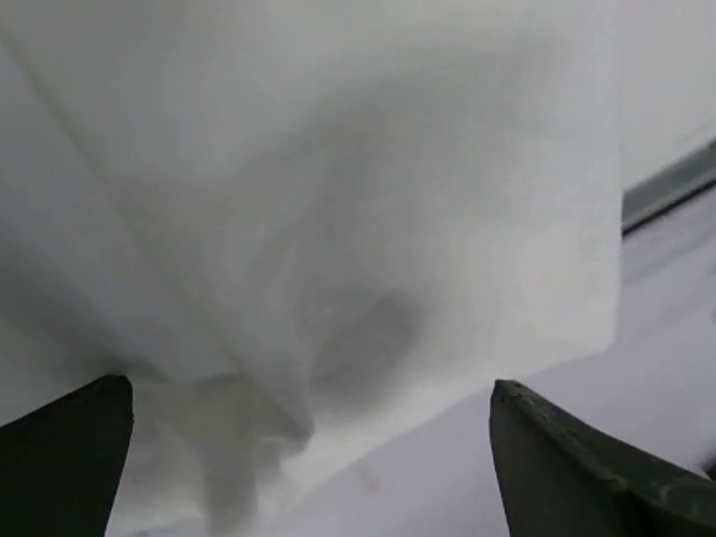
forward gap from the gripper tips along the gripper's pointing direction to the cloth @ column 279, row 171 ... 22 millimeters
